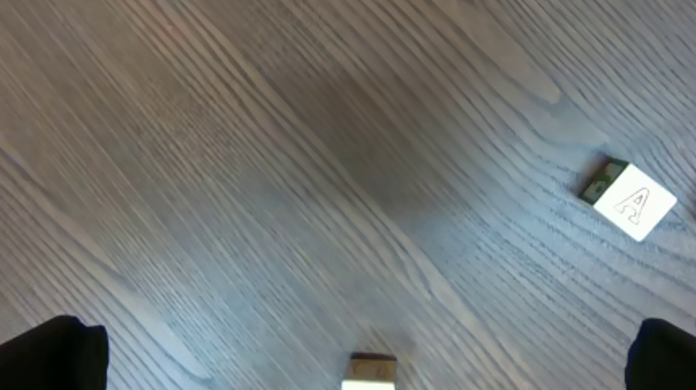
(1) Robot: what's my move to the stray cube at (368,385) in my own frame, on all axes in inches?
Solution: Roughly 0.5 inches to the right, 6.9 inches down and 5.6 inches forward.
